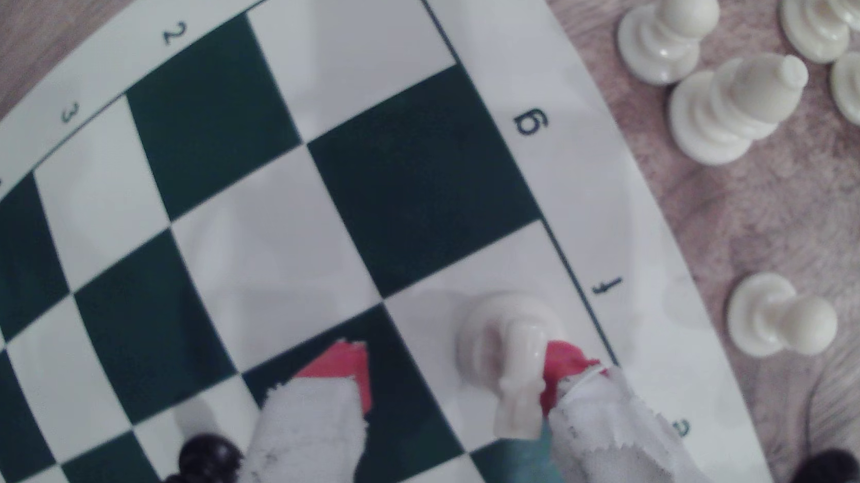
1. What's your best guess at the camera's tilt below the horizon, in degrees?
86
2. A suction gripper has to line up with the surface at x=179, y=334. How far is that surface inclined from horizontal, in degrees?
0
